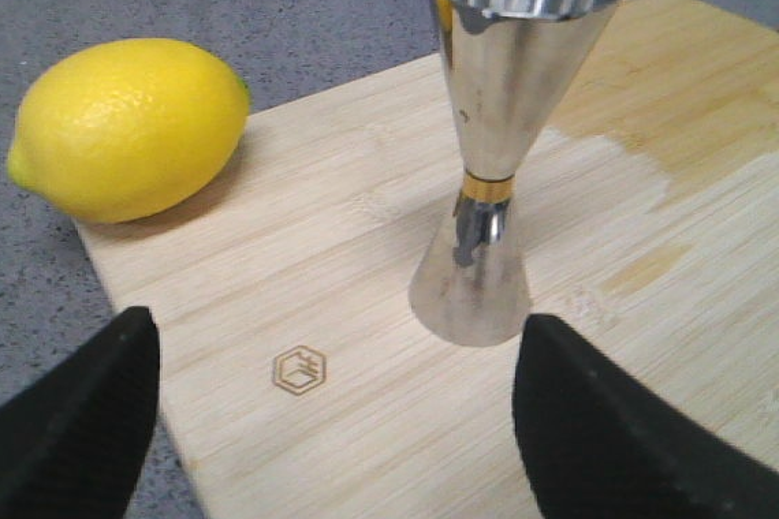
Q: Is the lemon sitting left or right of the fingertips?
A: Left
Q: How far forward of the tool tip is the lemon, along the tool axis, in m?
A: About 0.12 m
